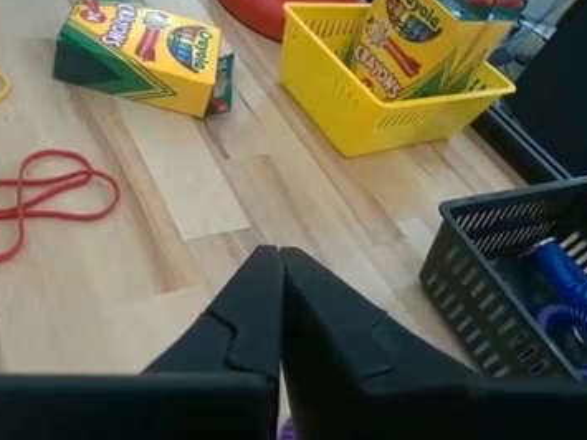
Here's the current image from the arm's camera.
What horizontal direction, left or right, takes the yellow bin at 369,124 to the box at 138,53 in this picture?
Left.
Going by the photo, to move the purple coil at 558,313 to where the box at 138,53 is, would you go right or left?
Left.
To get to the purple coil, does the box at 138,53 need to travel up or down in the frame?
Down.
